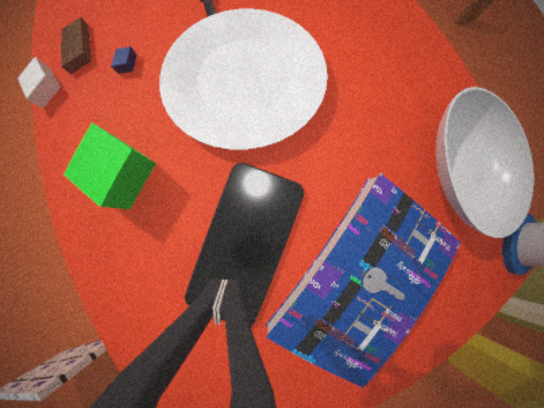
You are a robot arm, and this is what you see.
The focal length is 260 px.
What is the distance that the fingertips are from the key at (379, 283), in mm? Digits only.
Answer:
155
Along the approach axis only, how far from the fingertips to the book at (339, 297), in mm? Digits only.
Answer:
75
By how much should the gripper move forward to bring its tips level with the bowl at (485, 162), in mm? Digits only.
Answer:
126
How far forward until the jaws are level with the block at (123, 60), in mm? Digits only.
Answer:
134
